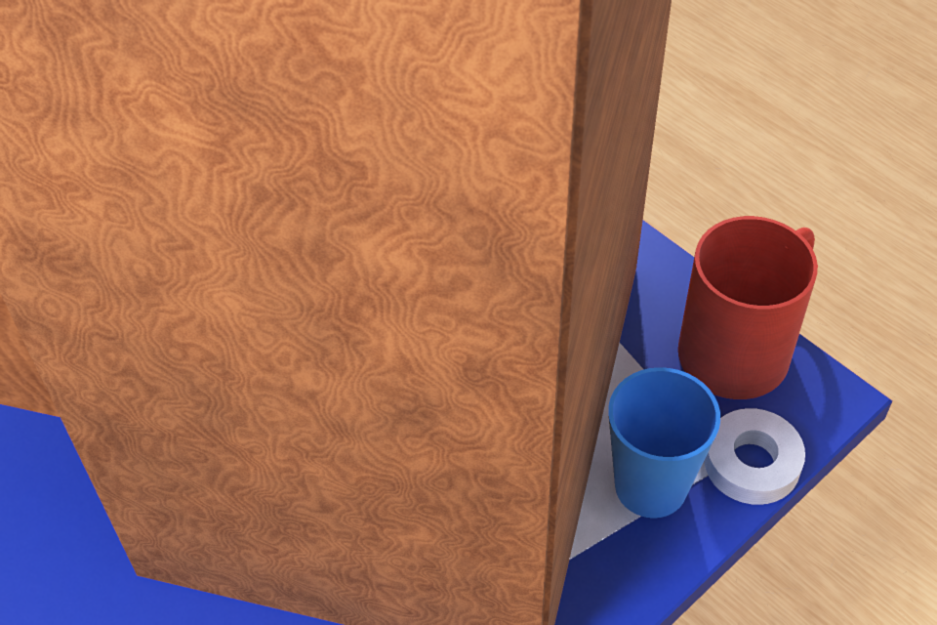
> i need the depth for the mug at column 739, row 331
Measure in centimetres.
92.6
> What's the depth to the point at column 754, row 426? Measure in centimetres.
95.2
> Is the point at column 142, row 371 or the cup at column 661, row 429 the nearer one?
point at column 142, row 371
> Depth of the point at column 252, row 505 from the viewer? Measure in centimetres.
77.6
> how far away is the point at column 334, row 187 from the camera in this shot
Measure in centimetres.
52.9
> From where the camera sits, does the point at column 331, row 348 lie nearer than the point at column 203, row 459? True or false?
True
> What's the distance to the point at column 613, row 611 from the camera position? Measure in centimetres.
88.7
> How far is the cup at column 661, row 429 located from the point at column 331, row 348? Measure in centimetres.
37.7
